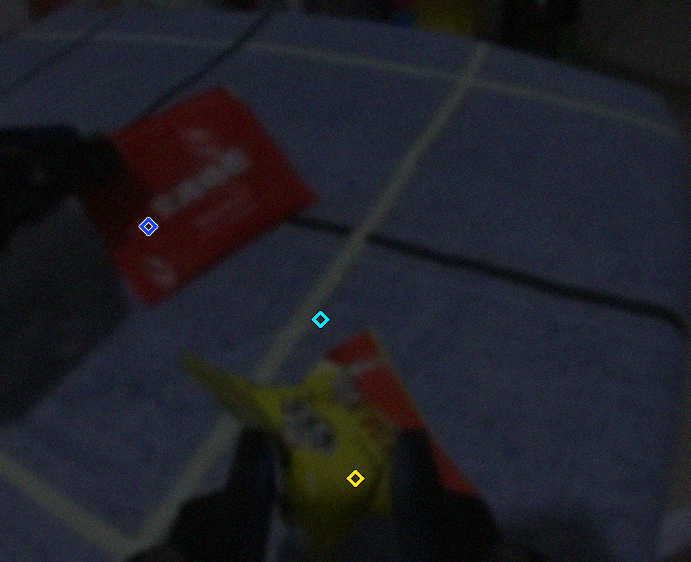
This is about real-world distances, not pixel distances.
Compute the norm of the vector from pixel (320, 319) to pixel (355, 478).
10.3 centimetres
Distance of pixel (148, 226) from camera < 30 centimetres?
Yes
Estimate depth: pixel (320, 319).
21.6 centimetres
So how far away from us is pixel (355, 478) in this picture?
11.7 centimetres
